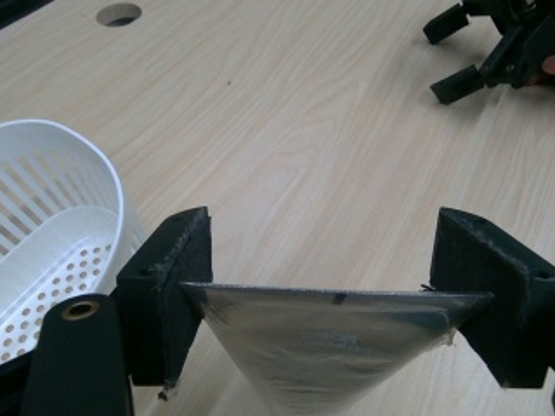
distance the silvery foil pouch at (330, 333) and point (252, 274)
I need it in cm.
About 19 centimetres.
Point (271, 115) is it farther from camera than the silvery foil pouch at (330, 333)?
Yes.
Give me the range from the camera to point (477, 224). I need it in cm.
About 9 centimetres.
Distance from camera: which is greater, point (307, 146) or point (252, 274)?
Point (307, 146).
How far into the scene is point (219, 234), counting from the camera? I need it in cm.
About 27 centimetres.
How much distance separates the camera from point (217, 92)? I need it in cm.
About 35 centimetres.
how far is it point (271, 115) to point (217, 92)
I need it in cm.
About 6 centimetres.
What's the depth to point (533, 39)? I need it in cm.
About 29 centimetres.
